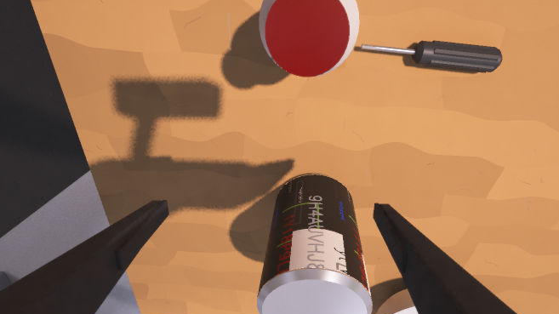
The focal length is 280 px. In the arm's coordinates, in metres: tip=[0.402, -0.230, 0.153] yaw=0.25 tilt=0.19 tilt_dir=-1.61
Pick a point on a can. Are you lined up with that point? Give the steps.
Can: pixel (314, 264)
Spot straight below the gripper: (290, 117)
Gap right in the image ≈ 0.022 m
Gap up in the image ≈ -0.051 m
Image right, in the arm's axes = (cos(yaw), sin(yaw)) = (cos(0.25), sin(0.25)) = (0.969, 0.247)
Image up, in the arm's axes = (-sin(yaw), cos(yaw)) = (-0.247, 0.969)
Move = gap right · image right + gap up · image up = 0.022 · (0.969, 0.247) + (-0.051) · (-0.247, 0.969) = (0.034, -0.044) m
Goal = tip + move = (0.402, -0.230) + (0.034, -0.044) = (0.436, -0.274) m
Distance to move = √(0.034² + (-0.044)²) = 0.056 m
Lined up (within 0.02 m)? 0.056 ≥ 0.02, so no
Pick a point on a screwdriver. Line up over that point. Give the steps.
Screwdriver: pixel (449, 55)
Spot straight below the gripper: (290, 117)
Gap right in the image ≈ 0.107 m
Gap up in the image ≈ 0.054 m
Image right, in the arm's axes = (cos(yaw), sin(yaw)) = (cos(0.25), sin(0.25)) = (0.969, 0.247)
Image up, in the arm's axes = (-sin(yaw), cos(yaw)) = (-0.247, 0.969)
Move = gap right · image right + gap up · image up = 0.107 · (0.969, 0.247) + 0.054 · (-0.247, 0.969) = (0.090, 0.079) m
Goal = tip + move = (0.402, -0.230) + (0.090, 0.079) = (0.492, -0.151) m
Distance to move = √(0.090² + 0.079²) = 0.120 m
Lined up to begin with (within 0.02 m)? 0.120 ≥ 0.02, so no
